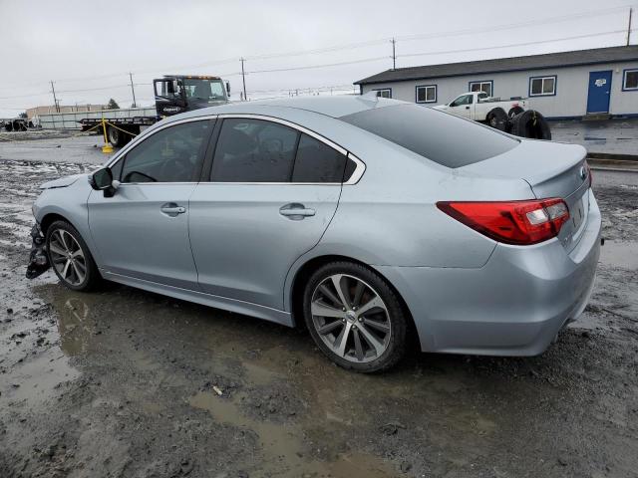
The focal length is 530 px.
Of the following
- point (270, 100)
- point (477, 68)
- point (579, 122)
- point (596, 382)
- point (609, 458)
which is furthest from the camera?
point (477, 68)

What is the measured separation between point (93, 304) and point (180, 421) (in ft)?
7.41

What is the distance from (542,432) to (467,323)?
0.65 metres

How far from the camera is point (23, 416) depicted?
3111 millimetres

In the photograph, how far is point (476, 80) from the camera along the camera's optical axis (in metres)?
33.3

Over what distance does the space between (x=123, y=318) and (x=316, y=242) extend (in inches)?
85.0

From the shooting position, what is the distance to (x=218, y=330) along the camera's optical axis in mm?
4109

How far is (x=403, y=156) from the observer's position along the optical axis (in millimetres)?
3031

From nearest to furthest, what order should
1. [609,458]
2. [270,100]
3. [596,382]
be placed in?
[609,458] → [596,382] → [270,100]

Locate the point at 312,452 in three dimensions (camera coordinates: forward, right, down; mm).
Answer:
(2656, -32, 1068)

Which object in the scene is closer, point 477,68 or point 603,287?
point 603,287

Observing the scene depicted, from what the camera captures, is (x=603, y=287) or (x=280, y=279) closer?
(x=280, y=279)

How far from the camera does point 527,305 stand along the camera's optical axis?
2684 millimetres

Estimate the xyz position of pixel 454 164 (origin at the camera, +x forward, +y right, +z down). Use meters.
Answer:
(3.03, 0.77, -0.42)

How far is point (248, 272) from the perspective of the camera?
141 inches

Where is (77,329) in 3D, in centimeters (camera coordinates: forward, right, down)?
(429, -195, 73)

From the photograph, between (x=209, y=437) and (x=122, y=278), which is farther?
(x=122, y=278)

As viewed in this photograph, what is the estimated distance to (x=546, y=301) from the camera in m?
2.69

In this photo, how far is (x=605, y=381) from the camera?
10.2ft

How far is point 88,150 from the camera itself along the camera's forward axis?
2259 cm

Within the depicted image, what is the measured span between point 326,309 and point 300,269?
0.30 meters

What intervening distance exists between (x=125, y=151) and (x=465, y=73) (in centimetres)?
3233

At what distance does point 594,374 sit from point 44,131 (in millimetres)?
52580
